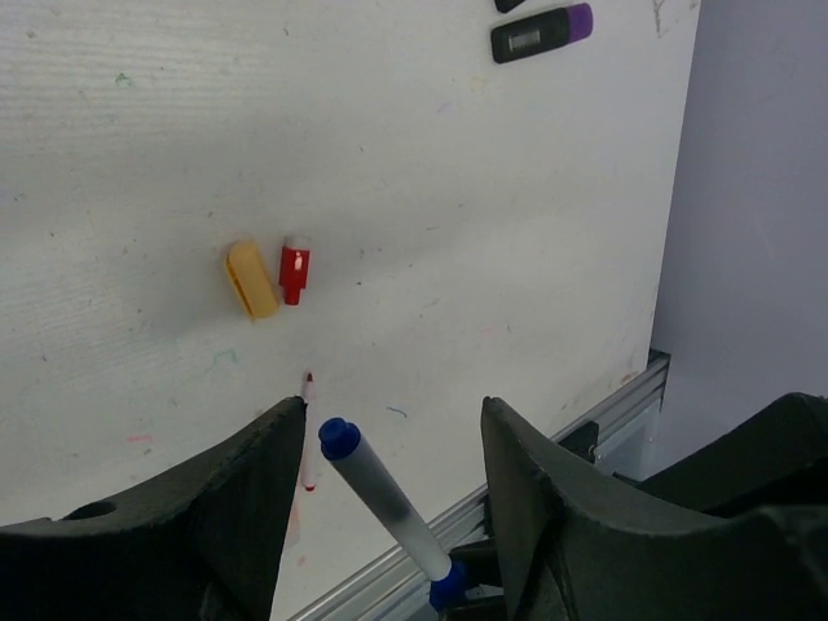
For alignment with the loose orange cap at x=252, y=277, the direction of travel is left.
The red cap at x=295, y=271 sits 29 centimeters from the camera.
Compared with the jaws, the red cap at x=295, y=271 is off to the left.
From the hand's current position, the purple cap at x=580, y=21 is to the right.
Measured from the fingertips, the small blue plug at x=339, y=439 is 3 centimeters away.
